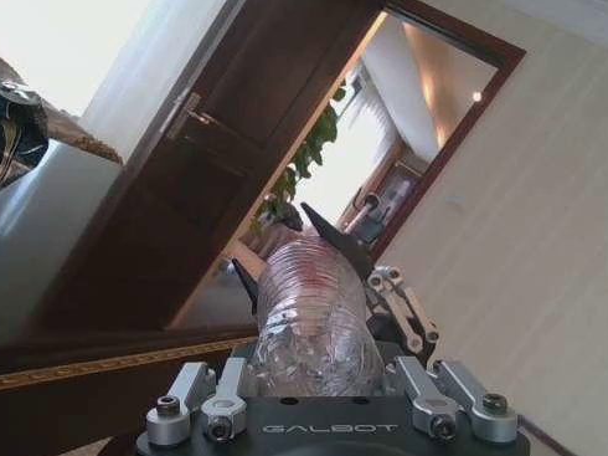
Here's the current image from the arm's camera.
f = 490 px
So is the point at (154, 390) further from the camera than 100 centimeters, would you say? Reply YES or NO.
NO
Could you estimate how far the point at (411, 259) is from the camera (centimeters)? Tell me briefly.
Depth: 242 centimeters.
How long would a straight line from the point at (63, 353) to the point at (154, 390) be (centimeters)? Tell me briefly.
Estimated: 15 centimeters.
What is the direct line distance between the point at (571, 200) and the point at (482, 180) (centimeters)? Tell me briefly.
That's roughly 39 centimeters.
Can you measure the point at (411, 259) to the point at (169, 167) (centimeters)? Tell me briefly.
Close to 124 centimeters.
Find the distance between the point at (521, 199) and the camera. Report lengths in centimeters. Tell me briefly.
About 228 centimeters from the camera.
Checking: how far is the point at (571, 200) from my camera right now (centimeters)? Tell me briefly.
It's 220 centimeters away.
